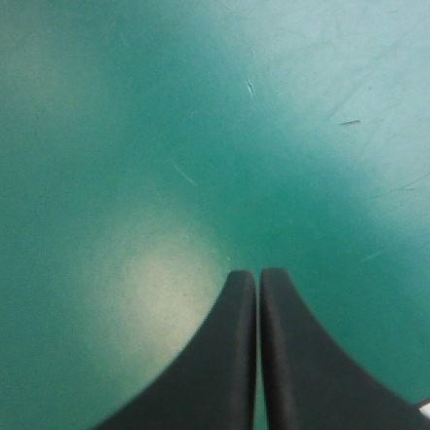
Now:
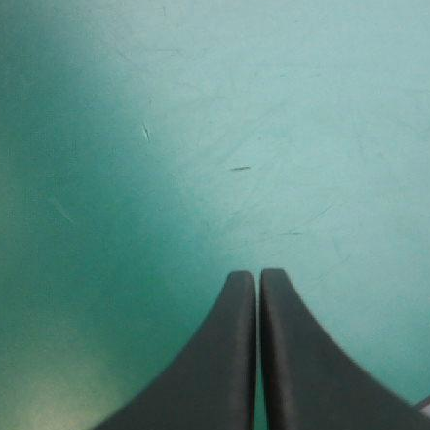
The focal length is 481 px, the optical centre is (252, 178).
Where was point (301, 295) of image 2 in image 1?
[416, 250]
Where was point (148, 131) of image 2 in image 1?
[252, 86]
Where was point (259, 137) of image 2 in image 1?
[369, 87]
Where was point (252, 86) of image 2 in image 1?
[359, 26]
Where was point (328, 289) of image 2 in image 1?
out of view
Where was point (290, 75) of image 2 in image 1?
[403, 10]
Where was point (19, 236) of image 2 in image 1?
[144, 196]
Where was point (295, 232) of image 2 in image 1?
[410, 188]
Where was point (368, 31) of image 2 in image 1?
out of view
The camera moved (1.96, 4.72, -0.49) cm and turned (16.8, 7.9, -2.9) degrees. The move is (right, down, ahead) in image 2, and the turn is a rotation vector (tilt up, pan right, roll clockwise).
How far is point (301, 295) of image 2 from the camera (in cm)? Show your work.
Match in image 1: (416, 250)
Lens distortion: small
Corrected for the turn = (416, 250) rotated by (-16.8, -7.9, 2.9) degrees = (348, 407)
Shift in y = 407 - 295 = 112 px
Pixels from centre = 407 - 178 = 229 px
Depth = (focal length * move down - pixels from centre * move ahead) / shift = (481 * 4.72 - 229 * (-0.49)) / 112 = (2270.32 - (-112.21)) / 112 = 2382.53 / 112 = 21.3 cm
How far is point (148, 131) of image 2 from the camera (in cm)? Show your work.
Match in image 1: (252, 86)
Lens distortion: small
Corrected for the turn = (252, 86) rotated by (-16.8, -7.9, 2.9) degrees = (186, 227)
Shift in y = 227 - 131 = 96 px
Pixels from centre = 227 - 178 = 49 px
Depth = (focal length * move down - pixels from centre * move ahead) / shift = (481 * 4.72 - 49 * (-0.49)) / 96 = (2270.32 - (-24.01)) / 96 = 2294.33 / 96 = 23.9 cm
